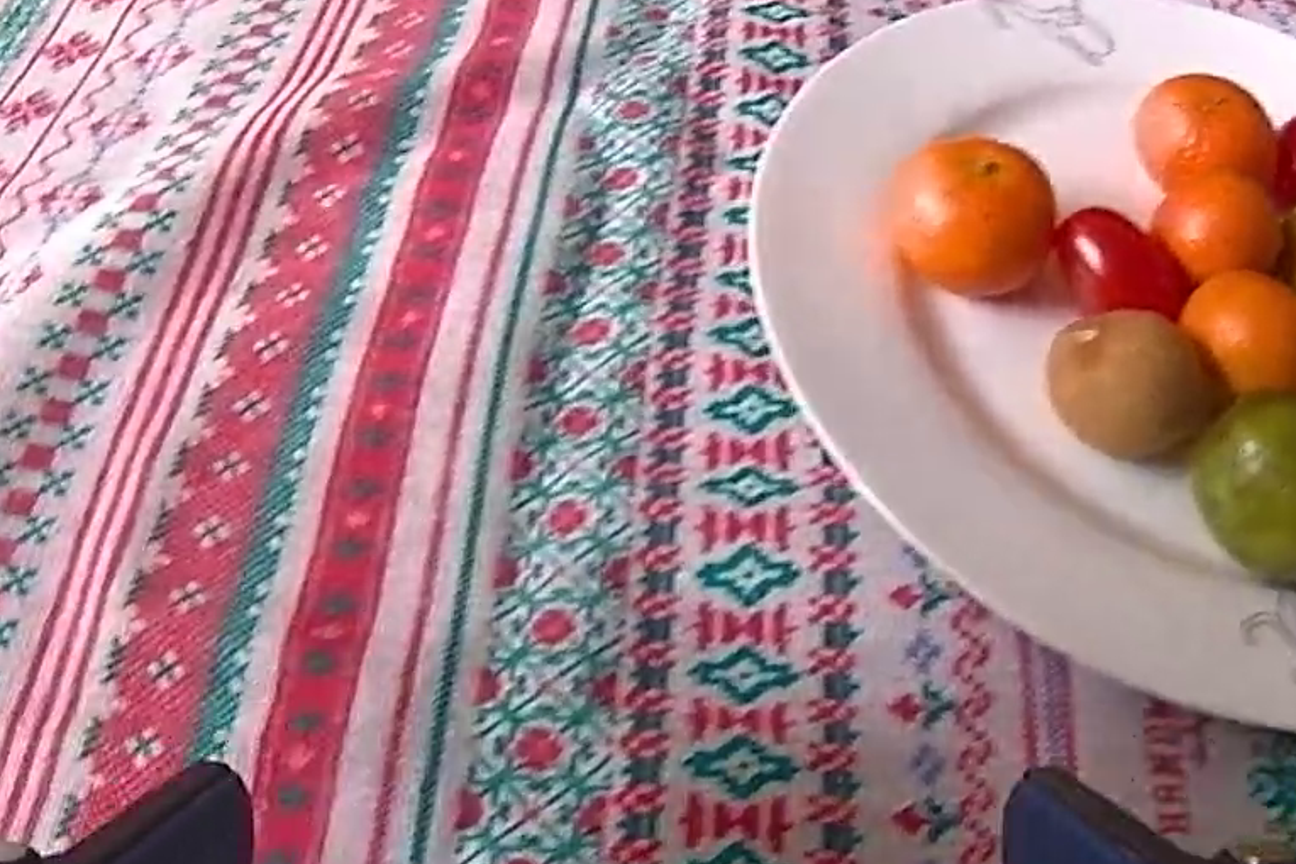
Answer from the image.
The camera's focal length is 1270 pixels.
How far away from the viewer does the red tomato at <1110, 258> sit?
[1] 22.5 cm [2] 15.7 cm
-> 1
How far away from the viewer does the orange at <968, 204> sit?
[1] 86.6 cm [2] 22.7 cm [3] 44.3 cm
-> 2
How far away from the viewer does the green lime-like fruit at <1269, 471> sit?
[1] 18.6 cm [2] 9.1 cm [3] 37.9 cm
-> 1
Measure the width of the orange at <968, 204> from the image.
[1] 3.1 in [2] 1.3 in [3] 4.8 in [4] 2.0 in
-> 2
